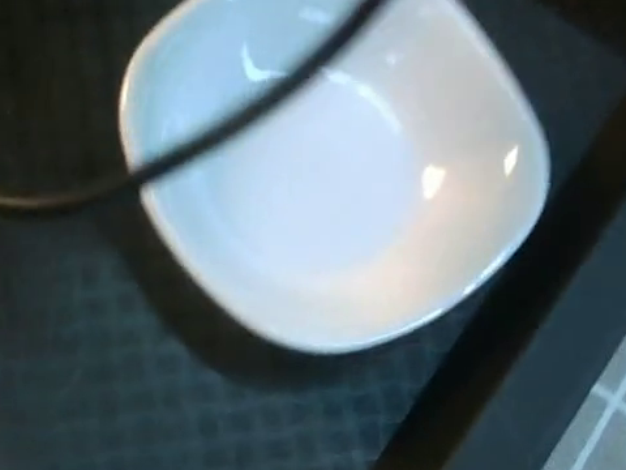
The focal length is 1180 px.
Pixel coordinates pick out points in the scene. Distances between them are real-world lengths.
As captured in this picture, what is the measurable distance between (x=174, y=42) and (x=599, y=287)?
0.513ft

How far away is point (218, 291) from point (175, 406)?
41 millimetres

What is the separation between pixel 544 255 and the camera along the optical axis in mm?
414

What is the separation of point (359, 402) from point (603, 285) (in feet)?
0.281

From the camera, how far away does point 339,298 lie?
37.9 centimetres

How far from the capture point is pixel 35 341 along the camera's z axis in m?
0.365

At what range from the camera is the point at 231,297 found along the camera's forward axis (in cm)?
36.3

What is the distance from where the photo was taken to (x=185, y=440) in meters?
0.370

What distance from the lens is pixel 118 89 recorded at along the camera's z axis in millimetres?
394

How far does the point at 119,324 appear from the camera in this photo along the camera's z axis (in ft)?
1.227

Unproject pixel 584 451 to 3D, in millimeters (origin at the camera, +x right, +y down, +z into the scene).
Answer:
(91, 74, 412)

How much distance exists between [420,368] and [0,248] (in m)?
0.144

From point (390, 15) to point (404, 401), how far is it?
0.416 feet

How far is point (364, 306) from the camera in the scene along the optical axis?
14.88 inches

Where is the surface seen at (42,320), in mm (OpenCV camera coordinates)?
(-85, 27, 367)

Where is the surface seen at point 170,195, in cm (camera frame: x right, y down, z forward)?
(-4.5, -1.3, 37.3)

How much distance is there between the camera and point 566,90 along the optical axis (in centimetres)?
44.1

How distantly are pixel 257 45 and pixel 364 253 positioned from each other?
3.01 inches
